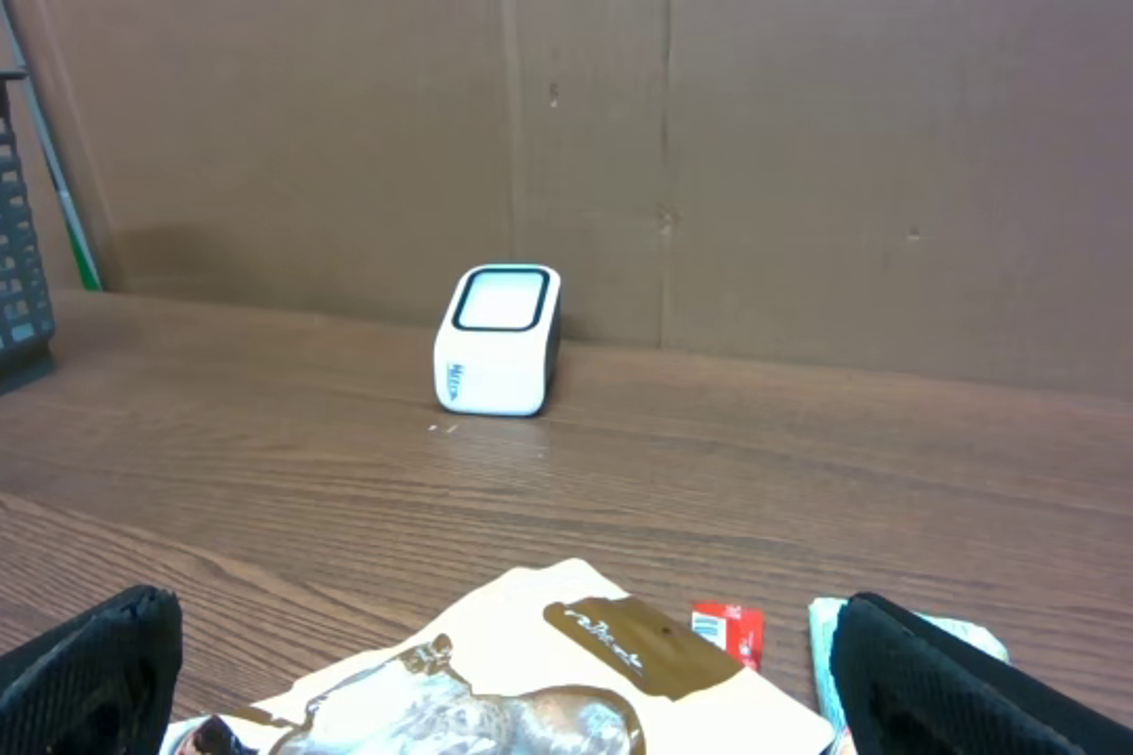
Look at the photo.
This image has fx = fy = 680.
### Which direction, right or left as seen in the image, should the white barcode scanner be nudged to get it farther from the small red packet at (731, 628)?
left

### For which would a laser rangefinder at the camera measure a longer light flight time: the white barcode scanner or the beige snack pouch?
the white barcode scanner

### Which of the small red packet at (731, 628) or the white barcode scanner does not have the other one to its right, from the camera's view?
the small red packet

